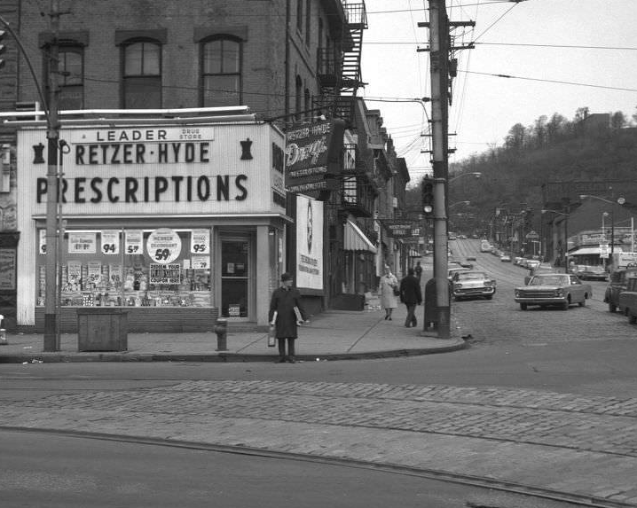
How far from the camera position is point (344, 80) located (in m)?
38.2

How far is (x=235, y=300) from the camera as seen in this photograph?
86.4 feet

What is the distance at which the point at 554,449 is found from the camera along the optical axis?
9720mm

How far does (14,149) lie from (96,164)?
243 cm

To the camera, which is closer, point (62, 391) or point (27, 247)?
point (62, 391)

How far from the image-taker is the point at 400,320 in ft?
106

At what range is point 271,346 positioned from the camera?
20.8m

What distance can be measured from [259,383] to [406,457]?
590 cm

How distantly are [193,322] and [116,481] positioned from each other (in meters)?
18.1

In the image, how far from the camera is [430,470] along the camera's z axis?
8710 millimetres

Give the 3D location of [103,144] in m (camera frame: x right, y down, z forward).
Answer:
(-5.83, -2.95, 26.32)

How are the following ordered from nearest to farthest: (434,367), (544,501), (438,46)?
1. (544,501)
2. (434,367)
3. (438,46)

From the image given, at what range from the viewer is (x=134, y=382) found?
605 inches

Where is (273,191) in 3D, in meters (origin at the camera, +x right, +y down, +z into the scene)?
(-1.21, -1.67, 26.27)

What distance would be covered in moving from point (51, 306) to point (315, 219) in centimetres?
1454

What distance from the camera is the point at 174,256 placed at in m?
26.1

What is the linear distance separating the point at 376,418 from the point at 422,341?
12.3 metres

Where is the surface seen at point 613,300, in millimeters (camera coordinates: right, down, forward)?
(10680, 1671, 35550)

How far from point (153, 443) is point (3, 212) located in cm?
1843

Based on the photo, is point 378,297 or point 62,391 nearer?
point 62,391

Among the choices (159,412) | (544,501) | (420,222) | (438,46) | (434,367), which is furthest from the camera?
(420,222)

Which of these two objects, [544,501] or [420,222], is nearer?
[544,501]

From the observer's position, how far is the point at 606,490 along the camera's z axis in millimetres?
7966
